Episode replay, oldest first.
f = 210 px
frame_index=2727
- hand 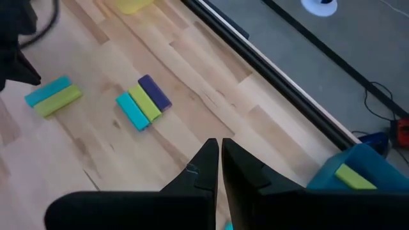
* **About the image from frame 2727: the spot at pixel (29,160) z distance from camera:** 0.34 metres
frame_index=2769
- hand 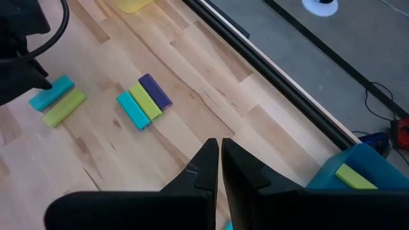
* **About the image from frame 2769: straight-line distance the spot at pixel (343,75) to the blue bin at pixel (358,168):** 1.35 metres
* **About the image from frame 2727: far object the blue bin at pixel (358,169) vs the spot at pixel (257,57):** the spot at pixel (257,57)
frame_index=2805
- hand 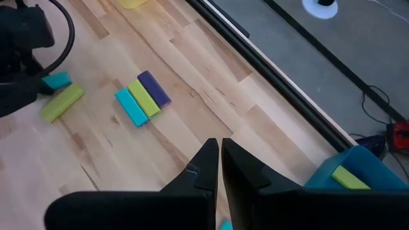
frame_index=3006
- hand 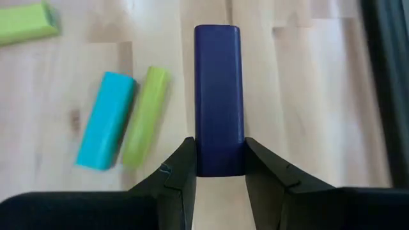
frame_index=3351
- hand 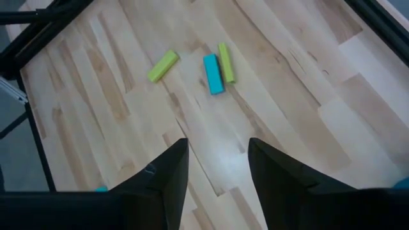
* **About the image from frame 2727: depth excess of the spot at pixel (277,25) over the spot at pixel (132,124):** 1.20 metres
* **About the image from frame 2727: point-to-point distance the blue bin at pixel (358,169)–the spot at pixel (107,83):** 0.47 metres
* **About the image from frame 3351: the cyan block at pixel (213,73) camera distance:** 0.39 metres
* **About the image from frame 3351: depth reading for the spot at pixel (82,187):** 0.48 metres
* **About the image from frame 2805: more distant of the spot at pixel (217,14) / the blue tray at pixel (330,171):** the spot at pixel (217,14)
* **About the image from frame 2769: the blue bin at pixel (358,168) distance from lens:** 0.35 metres
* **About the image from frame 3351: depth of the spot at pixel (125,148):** 0.45 metres
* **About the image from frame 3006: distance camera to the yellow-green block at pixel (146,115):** 0.16 metres
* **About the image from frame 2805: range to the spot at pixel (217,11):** 0.46 metres
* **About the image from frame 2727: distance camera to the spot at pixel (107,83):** 0.39 metres
